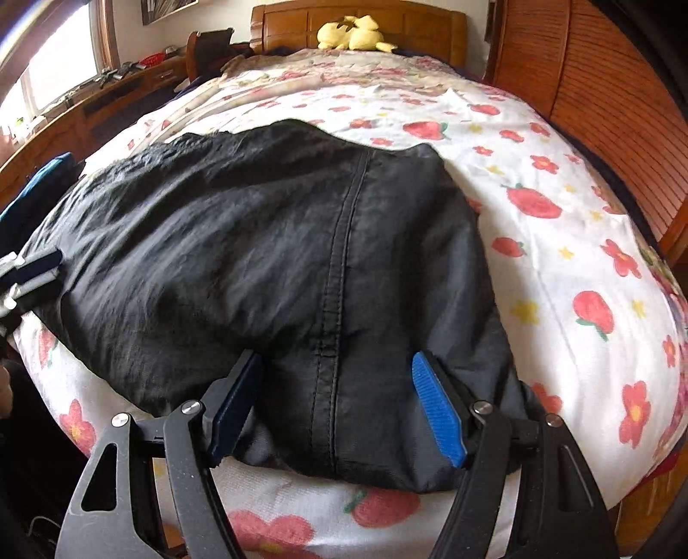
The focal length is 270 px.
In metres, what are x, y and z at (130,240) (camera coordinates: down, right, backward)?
(-0.034, -0.151, -0.148)

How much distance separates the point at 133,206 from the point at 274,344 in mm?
192

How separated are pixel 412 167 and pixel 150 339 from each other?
0.747ft

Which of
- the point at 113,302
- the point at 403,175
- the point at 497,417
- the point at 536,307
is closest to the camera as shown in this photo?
the point at 497,417

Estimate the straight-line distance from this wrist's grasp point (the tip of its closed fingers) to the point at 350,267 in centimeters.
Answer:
4.7

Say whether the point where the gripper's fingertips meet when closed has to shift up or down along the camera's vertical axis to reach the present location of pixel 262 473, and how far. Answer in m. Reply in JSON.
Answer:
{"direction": "down", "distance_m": 0.057}

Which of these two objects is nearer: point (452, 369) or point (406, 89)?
point (452, 369)

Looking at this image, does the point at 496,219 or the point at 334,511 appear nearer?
the point at 334,511

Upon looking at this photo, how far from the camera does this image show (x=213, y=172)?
0.186 metres

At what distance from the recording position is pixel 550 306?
15.3 centimetres

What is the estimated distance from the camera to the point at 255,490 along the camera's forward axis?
0.098 m

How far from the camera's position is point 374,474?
9.0 cm

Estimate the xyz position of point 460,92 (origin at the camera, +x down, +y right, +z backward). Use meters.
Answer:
(-0.523, 0.331, -0.510)

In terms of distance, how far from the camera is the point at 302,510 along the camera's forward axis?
9.3 centimetres

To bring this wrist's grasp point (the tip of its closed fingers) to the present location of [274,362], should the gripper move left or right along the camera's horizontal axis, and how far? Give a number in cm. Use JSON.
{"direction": "left", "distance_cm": 3.0}

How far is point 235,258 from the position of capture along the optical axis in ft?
0.445

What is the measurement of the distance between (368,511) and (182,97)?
4.121 ft

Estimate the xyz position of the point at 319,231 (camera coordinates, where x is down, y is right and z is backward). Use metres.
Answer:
(-0.032, -0.010, -0.147)

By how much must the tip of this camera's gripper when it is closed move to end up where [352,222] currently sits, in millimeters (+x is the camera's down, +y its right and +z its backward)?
(-74, 8, -22)

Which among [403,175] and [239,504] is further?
[403,175]

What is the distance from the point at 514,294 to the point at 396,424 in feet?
0.441

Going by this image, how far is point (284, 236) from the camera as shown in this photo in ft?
0.480

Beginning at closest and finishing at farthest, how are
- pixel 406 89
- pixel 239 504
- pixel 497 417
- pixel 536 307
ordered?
pixel 497 417
pixel 239 504
pixel 536 307
pixel 406 89

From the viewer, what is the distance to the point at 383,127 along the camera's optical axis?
379mm

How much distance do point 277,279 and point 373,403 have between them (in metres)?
0.074

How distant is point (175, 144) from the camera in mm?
270

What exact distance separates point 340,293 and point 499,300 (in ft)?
0.395
